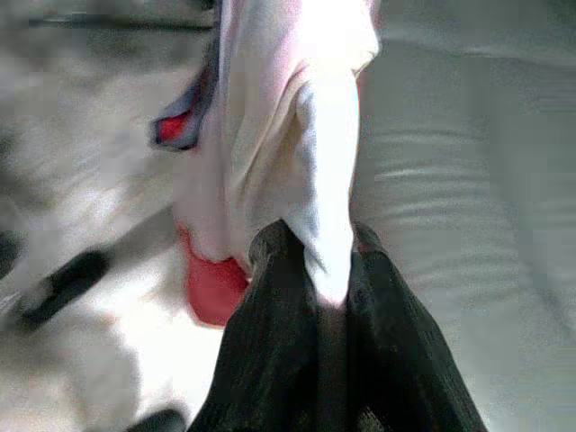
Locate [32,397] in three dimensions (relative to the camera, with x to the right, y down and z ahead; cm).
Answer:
(-41.9, 30.1, 59.4)

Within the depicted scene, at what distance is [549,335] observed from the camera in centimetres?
38.4

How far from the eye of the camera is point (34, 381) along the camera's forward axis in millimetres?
602

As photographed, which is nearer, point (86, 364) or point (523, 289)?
point (523, 289)

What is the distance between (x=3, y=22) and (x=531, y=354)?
4.081 ft

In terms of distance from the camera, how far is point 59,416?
59.0 cm

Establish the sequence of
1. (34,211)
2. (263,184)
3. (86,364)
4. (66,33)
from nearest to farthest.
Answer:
(263,184), (86,364), (34,211), (66,33)

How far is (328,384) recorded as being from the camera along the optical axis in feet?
0.20

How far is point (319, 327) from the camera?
0.06 m

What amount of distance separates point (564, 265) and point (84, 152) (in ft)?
2.94

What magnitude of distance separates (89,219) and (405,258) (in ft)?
2.12

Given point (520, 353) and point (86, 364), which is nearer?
point (520, 353)

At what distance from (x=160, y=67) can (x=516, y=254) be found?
86.4 centimetres

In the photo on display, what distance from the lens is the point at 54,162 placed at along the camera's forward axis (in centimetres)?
79.8

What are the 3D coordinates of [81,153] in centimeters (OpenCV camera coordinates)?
(-46.3, -13.6, 80.8)

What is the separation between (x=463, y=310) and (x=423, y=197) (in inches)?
4.95

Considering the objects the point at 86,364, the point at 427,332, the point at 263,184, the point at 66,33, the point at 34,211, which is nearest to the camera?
the point at 427,332

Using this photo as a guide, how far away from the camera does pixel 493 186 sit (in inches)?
17.47

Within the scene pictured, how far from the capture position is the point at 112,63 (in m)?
0.89

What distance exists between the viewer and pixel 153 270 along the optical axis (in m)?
0.70

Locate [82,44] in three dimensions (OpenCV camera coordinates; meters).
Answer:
(-0.513, -0.424, 0.896)
